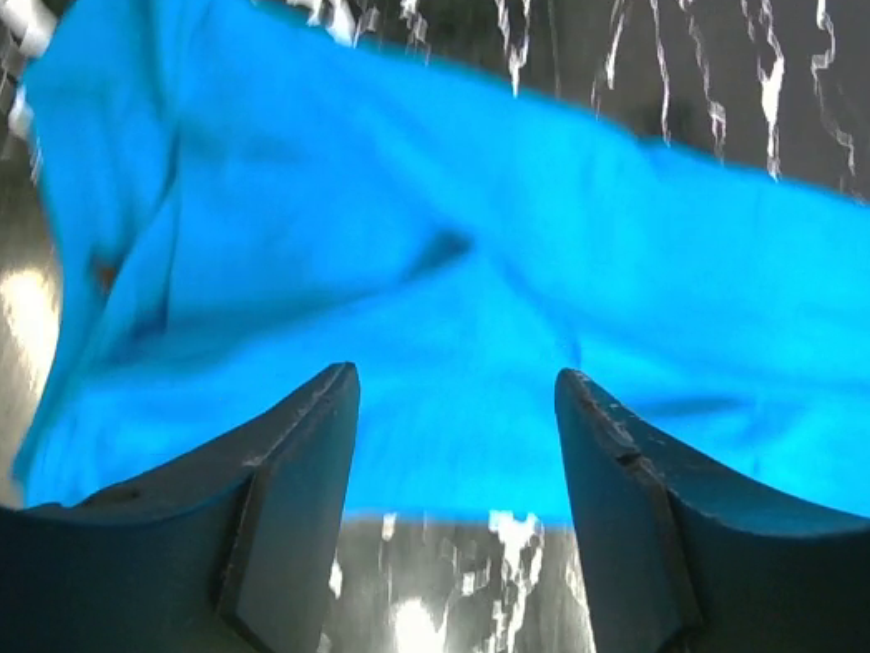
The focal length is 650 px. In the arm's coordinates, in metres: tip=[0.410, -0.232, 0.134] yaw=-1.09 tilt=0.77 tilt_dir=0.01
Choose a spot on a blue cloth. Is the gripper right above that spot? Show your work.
Blue cloth: pixel (301, 201)
Where the gripper would land: (340, 294)
Offset right in the image ≈ -0.013 m
Offset up in the image ≈ 0.036 m
Image right, in the arm's axes = (cos(yaw), sin(yaw)) = (cos(-1.09), sin(-1.09)) = (0.462, -0.887)
Image up, in the arm's axes = (-sin(yaw), cos(yaw)) = (0.887, 0.462)
Move = offset right * image right + offset up * image up = -0.013 * (0.462, -0.887) + 0.036 * (0.887, 0.462) = (0.026, 0.028) m
Goal = tip + move = (0.410, -0.232) + (0.026, 0.028) = (0.436, -0.204) m
Length of the move = sqrt(0.026^2 + 0.028^2) = 0.038 m
Lined up (within 0.02 m)? 0.038 >= 0.02, so no
